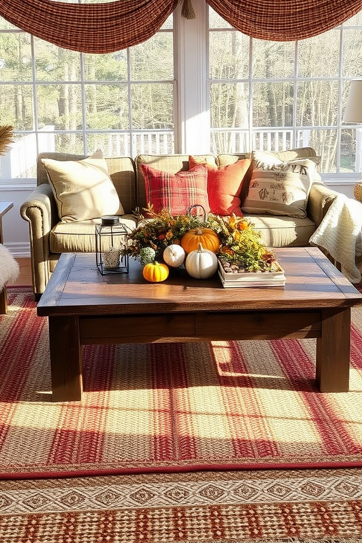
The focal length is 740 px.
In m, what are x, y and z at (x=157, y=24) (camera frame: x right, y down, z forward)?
(-0.18, -1.83, 5.37)

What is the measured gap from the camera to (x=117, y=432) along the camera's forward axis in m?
3.01

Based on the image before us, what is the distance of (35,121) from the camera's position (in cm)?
569

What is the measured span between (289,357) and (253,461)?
1.14m

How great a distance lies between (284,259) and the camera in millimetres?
3870

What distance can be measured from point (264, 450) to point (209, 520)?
19.2 inches

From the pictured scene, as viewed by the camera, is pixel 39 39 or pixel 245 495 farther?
pixel 39 39

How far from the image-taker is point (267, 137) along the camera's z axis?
581 cm

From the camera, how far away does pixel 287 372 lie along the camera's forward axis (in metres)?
3.62

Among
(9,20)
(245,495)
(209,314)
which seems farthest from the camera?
(9,20)

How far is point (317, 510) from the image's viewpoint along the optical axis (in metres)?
2.48

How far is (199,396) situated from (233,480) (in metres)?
0.73

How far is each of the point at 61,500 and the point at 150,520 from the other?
328 mm

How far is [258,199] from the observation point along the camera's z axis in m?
4.93

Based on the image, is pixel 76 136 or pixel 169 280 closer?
pixel 169 280

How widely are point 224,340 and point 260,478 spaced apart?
93 centimetres

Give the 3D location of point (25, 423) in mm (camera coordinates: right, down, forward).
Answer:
(-644, 627, 3107)

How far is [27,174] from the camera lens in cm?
583

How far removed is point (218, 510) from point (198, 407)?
2.59 feet

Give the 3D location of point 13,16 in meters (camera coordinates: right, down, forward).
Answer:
(-1.24, -1.88, 5.31)

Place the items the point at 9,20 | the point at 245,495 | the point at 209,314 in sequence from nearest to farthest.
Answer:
the point at 245,495, the point at 209,314, the point at 9,20

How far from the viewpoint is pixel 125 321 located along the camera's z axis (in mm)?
3237

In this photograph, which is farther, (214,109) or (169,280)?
(214,109)
